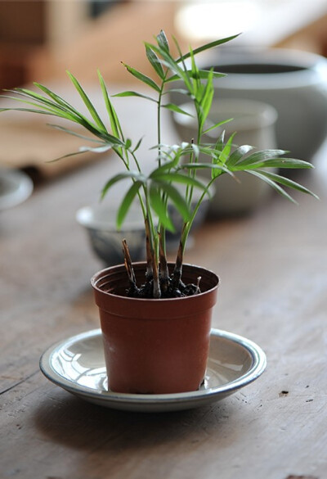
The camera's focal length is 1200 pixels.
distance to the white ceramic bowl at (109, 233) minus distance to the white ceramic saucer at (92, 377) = 25 centimeters
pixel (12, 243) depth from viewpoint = 117 centimeters
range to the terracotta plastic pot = 74 centimeters
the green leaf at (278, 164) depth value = 73 centimeters
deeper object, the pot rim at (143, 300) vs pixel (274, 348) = Pixel (274, 348)
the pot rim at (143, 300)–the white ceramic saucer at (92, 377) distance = 10 centimeters
